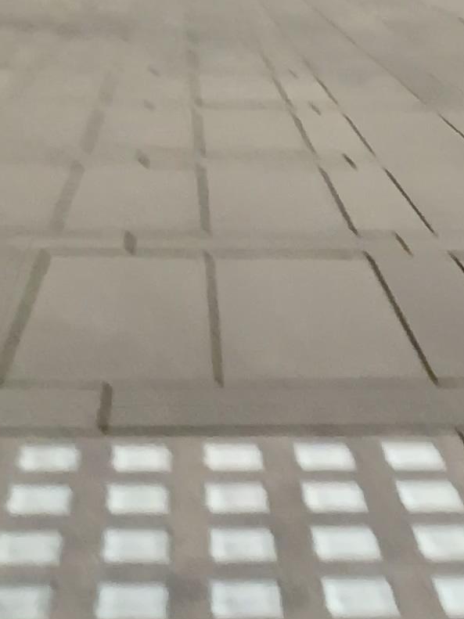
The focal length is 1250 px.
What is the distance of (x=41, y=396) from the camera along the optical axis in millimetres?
3974

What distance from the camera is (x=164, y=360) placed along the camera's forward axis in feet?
14.1

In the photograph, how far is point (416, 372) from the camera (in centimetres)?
426

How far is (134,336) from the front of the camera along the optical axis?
452 cm
